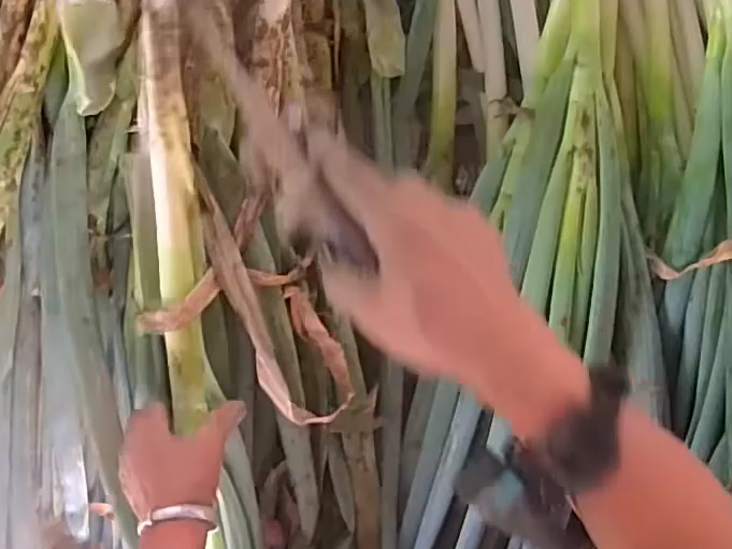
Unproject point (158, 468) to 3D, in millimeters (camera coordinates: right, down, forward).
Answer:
(-138, 130, 417)

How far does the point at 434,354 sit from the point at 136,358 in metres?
0.296

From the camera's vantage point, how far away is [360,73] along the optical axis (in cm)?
61.6

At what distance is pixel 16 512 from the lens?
489 millimetres

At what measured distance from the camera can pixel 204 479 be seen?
425 millimetres

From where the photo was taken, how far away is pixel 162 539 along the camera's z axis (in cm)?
38.9

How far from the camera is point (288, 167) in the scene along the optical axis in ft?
1.202

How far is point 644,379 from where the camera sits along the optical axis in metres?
0.516

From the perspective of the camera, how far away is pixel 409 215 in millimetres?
331

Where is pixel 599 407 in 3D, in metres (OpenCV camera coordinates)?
(0.115, 0.058, 0.302)

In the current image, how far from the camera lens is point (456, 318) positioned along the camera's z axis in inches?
12.52

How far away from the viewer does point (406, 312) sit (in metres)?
0.323

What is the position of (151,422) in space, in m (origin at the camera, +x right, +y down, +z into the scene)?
(-0.150, 0.104, 0.442)
